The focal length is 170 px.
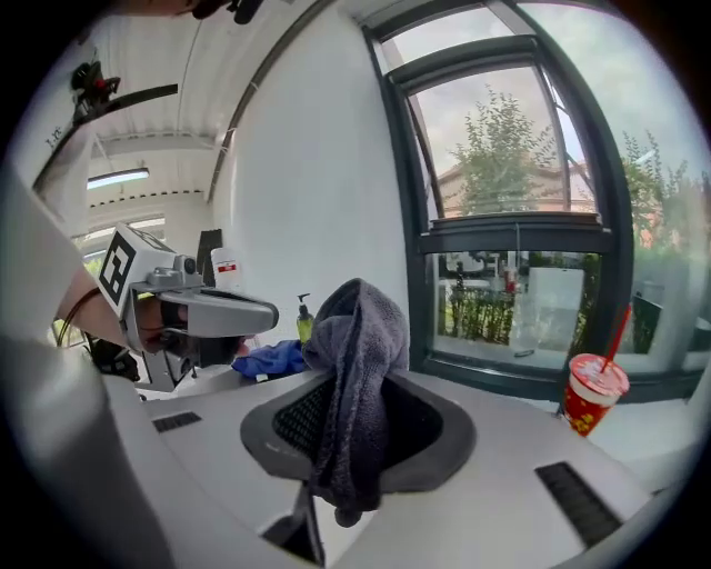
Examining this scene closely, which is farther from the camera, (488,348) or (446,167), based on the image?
(488,348)

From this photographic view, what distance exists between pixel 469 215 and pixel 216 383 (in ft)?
3.279

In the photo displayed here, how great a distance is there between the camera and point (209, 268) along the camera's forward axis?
5.753ft

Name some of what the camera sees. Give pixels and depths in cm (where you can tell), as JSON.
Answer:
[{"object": "cloth", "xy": [356, 333], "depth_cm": 10.0}, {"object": "window", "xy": [516, 279]}]

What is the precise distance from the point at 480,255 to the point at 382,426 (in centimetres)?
73.7

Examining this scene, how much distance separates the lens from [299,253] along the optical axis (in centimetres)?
72.2

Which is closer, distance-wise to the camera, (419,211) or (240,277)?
(419,211)

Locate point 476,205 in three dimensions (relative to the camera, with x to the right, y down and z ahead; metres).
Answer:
(0.434, -0.306, 0.516)

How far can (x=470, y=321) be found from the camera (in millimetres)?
687

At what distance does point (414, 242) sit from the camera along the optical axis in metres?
0.638

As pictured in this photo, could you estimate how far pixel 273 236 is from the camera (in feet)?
2.841

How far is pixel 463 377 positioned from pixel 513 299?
0.407 metres

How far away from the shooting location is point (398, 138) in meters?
0.541

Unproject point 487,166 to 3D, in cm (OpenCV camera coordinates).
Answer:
(47.2, -44.8, 45.0)

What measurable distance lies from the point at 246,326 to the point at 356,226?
0.424 meters

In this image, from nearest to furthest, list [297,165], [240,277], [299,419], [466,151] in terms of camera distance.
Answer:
[299,419] → [466,151] → [297,165] → [240,277]

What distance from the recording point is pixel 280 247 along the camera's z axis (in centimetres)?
83.2

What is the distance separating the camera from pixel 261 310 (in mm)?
141
